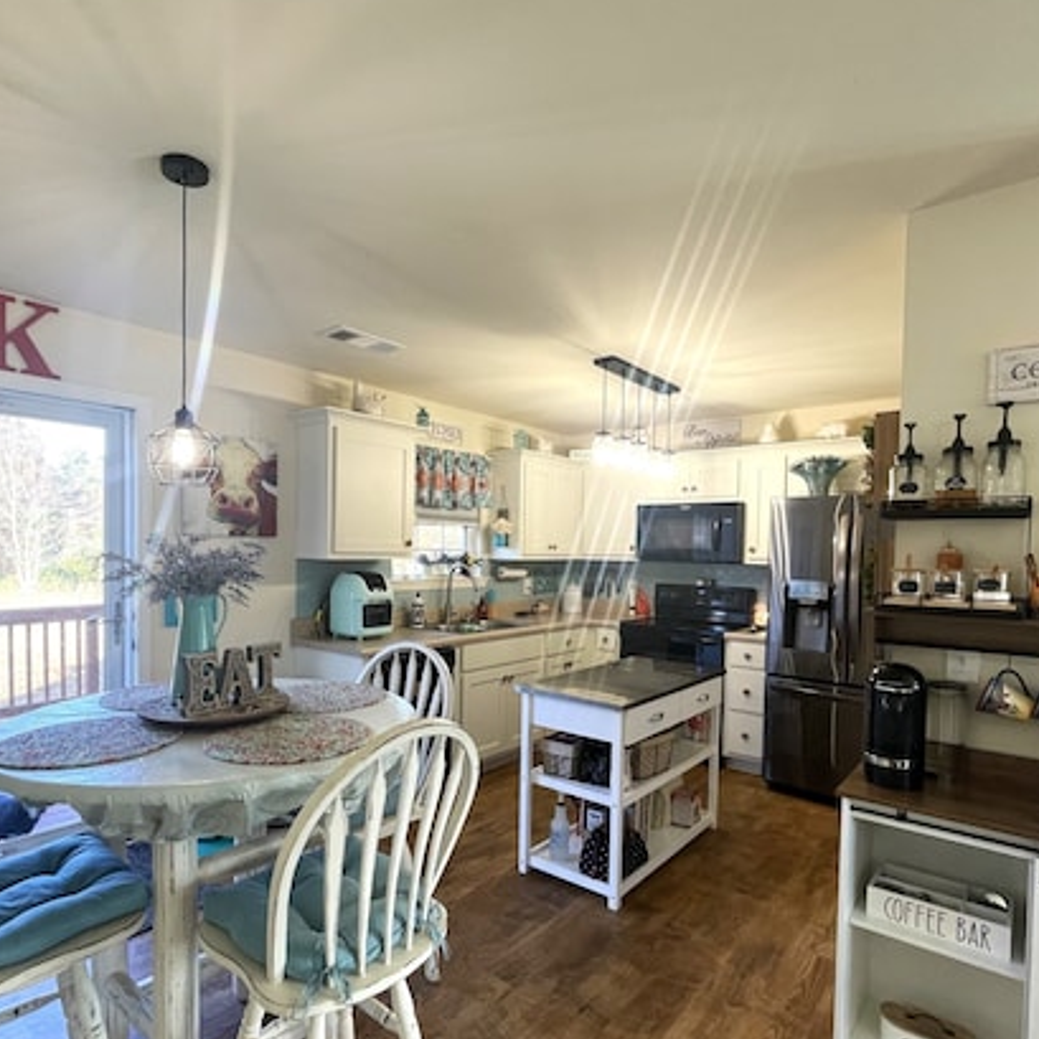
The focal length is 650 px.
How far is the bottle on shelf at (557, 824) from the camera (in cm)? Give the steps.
Opposite edges: (560, 796), (557, 858)
Real size: about 27.1 cm
Size in pixels = sqrt((560 - 557)^2 + (858 - 796)^2) = 62 px
Depth = focal length * real size / size in pixels = 650 * 27.1 / 62 = 284.1 cm
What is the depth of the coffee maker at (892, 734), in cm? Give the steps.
Opposite edges: (898, 662), (893, 789)
Real size: about 33.1 cm
Size in pixels = sqrt((898 - 893)^2 + (789 - 662)^2) = 127 px
Depth = focal length * real size / size in pixels = 650 * 33.1 / 127 = 169.4 cm
